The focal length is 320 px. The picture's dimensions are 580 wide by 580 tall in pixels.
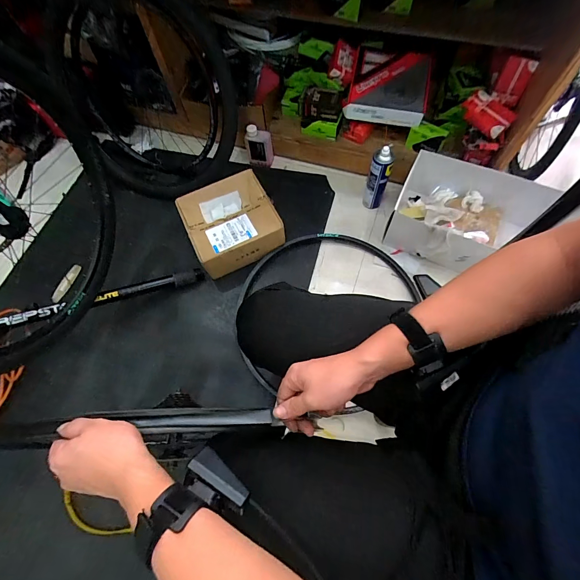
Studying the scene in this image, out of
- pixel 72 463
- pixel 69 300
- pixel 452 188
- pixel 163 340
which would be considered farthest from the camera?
pixel 452 188

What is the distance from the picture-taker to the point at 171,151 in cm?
126.6

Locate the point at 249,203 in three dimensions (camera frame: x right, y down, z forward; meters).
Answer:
(-0.131, -0.281, 1.037)

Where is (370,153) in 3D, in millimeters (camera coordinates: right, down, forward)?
(286, -485, 1143)

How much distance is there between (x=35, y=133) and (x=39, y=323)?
2.937 feet

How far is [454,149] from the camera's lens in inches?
43.55

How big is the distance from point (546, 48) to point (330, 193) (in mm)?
715

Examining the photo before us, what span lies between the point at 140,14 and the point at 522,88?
1.143m

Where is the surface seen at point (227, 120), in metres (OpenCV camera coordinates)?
(-0.220, -0.594, 1.123)

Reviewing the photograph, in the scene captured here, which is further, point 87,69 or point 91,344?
point 87,69

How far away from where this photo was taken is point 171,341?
100.2cm

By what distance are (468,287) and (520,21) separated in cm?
107.8

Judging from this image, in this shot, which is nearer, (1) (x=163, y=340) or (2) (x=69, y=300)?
(2) (x=69, y=300)

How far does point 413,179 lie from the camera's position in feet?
3.633

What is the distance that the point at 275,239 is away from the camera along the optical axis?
3.325 feet

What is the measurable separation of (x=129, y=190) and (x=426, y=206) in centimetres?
105.1

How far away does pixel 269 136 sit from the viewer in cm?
114.6

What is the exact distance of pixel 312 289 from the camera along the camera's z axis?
1.036 meters

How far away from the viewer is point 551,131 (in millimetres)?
1155

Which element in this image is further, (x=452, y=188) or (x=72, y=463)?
(x=452, y=188)

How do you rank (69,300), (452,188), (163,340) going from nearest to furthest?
(69,300) < (163,340) < (452,188)

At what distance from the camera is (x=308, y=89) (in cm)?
107.5

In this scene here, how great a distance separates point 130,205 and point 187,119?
0.390 metres
